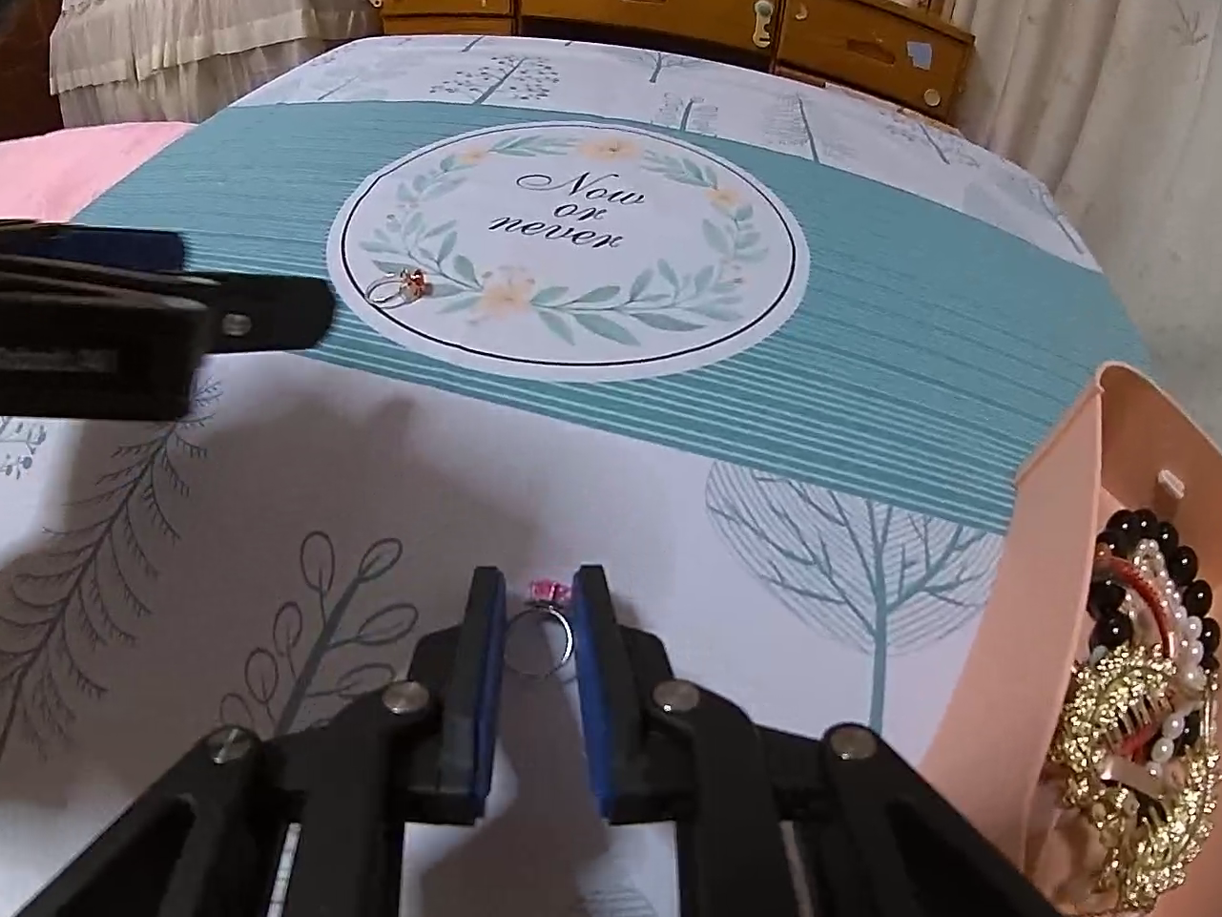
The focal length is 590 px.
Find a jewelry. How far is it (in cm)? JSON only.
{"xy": [399, 289], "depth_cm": 20.1}
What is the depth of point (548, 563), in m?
0.136
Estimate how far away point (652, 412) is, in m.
0.165
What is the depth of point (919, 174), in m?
0.289
